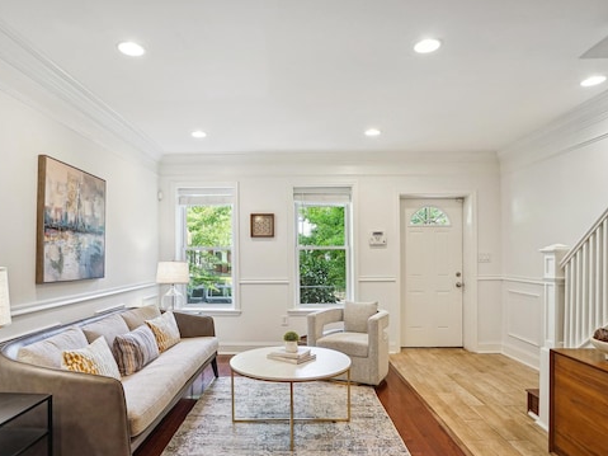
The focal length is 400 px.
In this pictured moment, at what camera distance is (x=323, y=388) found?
12.2 ft

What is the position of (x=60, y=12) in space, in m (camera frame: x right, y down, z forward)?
(-1.28, -1.13, 2.09)

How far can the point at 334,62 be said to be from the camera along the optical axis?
274 centimetres

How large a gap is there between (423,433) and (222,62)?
2904mm

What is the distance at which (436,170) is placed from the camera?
5273mm

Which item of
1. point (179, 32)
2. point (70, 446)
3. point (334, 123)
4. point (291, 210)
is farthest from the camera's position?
point (291, 210)

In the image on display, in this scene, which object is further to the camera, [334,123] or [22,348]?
[334,123]

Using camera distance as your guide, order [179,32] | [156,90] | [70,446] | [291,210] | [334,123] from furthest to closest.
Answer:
[291,210] → [334,123] → [156,90] → [179,32] → [70,446]

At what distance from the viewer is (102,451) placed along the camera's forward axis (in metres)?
1.96

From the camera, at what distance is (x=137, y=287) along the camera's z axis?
4.34 metres

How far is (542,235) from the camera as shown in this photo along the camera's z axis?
4389 mm

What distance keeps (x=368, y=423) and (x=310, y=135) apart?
9.40ft

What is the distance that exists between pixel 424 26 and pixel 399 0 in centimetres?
31

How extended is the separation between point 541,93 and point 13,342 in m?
4.16

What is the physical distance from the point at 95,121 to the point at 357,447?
330cm

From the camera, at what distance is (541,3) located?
215 centimetres

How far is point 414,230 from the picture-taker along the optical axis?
539cm

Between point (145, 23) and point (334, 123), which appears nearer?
point (145, 23)

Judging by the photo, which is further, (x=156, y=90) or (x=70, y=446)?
(x=156, y=90)

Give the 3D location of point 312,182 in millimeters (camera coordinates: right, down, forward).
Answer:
(106, -584, 5214)

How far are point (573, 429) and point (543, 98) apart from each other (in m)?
2.62

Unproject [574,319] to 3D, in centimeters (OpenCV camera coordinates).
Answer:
(185, 63, 284)

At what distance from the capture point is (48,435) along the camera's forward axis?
185cm
